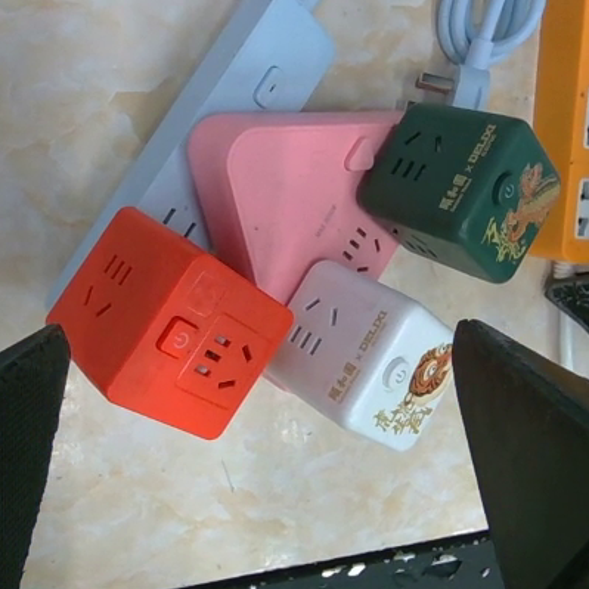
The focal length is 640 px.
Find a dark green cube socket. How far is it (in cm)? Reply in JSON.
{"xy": [459, 186], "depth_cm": 24.9}
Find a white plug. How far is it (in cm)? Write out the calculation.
Location: (365, 363)
Edges: (327, 415), (402, 293)
Apparent size = √((402 − 327)² + (415 − 293)²) = 143 px
Real size ≈ 5.5 cm
Distance = focal length × real size ÷ apparent size = 640 × 5.5 ÷ 143 = 24.6 cm
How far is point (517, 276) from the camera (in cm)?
37.9
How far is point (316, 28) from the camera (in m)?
0.282
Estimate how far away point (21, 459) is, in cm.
11.6
